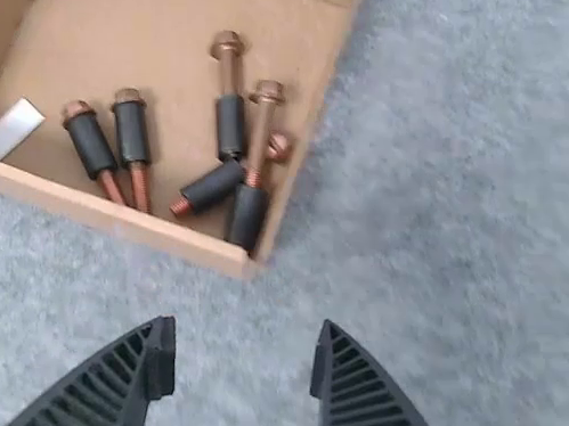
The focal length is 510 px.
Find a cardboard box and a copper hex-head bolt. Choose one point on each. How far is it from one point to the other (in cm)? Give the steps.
Cardboard box: pixel (51, 41), depth ≈ 31.7 cm
Copper hex-head bolt: pixel (269, 90), depth ≈ 28.0 cm
Gap across the image ≈ 13.6 cm
Depth gap = 31.7 - 28.0 = 3.7 cm
Straight-line distance = √(gap across the image² + depth gap²) = √(13.6² + 3.7²) = 14.1 cm
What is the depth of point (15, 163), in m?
0.303
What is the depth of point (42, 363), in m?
0.281
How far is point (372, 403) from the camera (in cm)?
10.1
